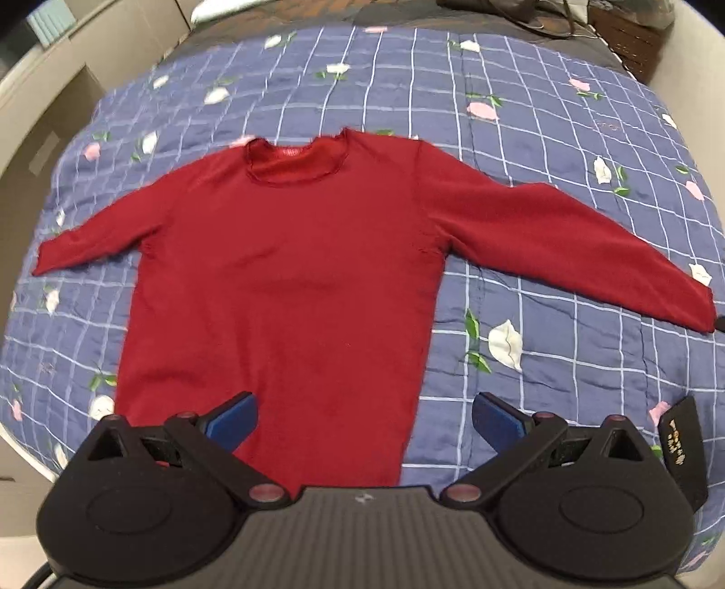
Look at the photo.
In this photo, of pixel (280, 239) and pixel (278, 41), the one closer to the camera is pixel (280, 239).
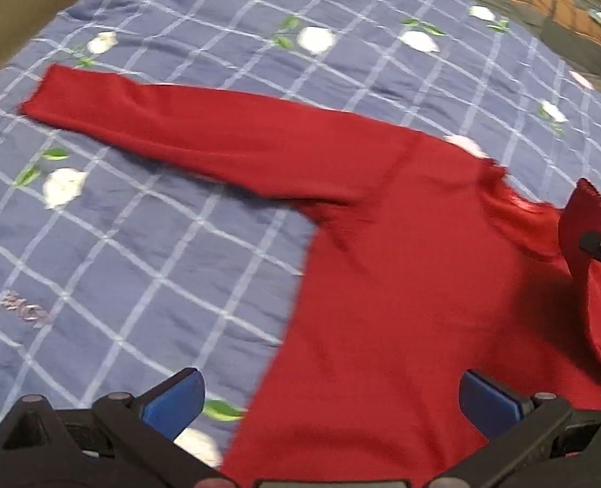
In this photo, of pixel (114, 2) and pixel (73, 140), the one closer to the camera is pixel (73, 140).
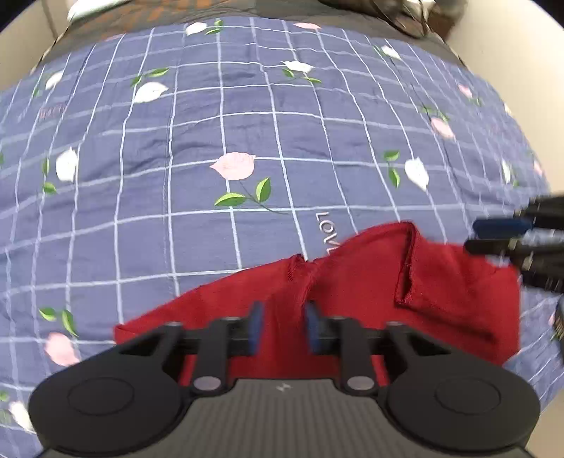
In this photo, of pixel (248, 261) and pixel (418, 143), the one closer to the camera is pixel (248, 261).
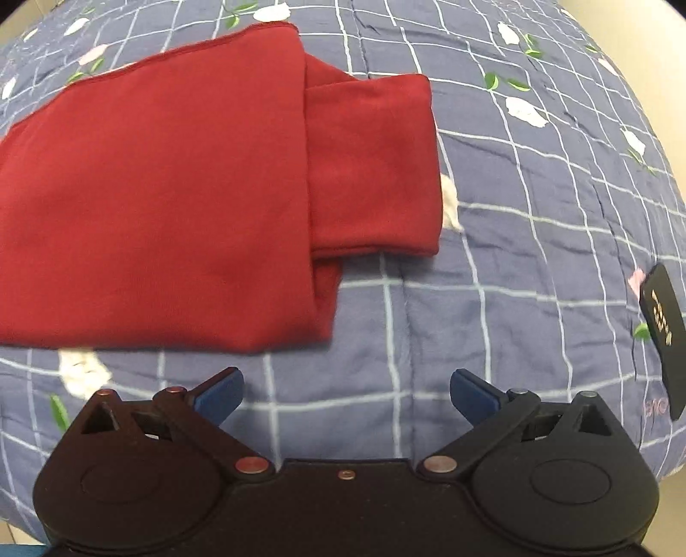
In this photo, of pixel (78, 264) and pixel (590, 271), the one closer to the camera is pixel (78, 264).
